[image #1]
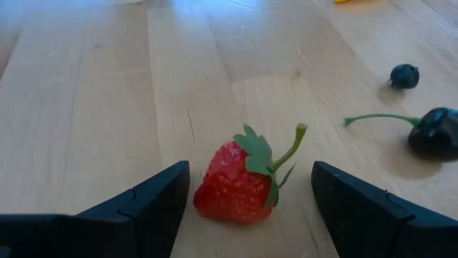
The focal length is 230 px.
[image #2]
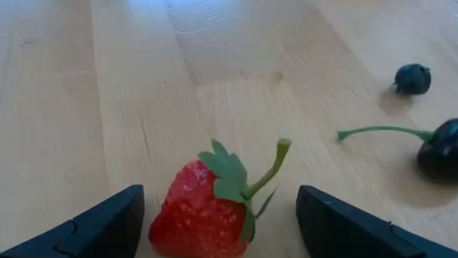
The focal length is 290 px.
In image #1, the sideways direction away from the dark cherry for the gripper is left.
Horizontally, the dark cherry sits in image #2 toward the right.
